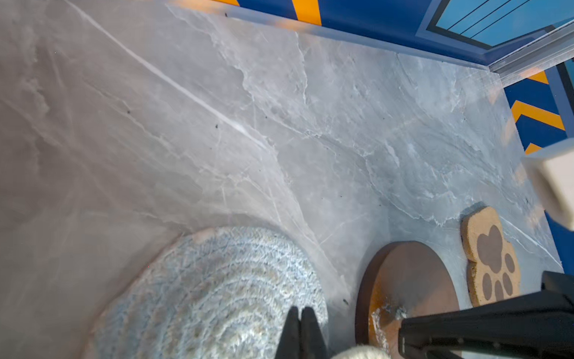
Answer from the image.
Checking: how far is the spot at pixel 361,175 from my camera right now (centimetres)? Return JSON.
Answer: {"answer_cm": 19.0}
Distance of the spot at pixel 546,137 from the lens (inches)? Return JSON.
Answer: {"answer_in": 17.2}
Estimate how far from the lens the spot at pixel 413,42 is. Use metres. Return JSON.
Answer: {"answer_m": 0.310}
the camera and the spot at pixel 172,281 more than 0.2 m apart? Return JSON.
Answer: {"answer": false}
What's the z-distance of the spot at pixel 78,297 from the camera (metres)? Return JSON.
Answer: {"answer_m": 0.098}
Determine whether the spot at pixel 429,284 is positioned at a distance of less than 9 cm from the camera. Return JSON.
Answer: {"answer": false}
